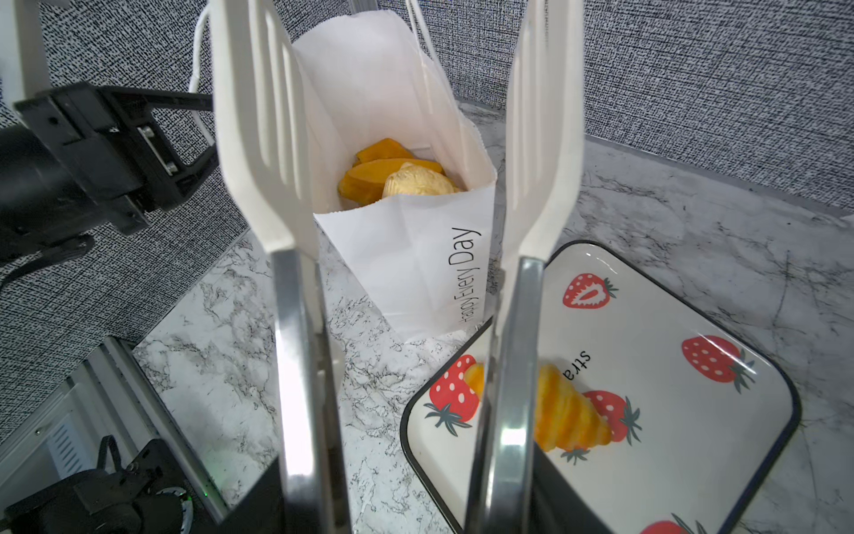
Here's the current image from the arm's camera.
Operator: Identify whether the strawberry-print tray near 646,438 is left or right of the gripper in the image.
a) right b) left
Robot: a) right
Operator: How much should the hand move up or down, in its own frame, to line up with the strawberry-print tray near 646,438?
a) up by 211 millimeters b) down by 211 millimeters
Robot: b) down by 211 millimeters
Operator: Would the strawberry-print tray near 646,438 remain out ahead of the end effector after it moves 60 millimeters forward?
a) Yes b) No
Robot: a) Yes
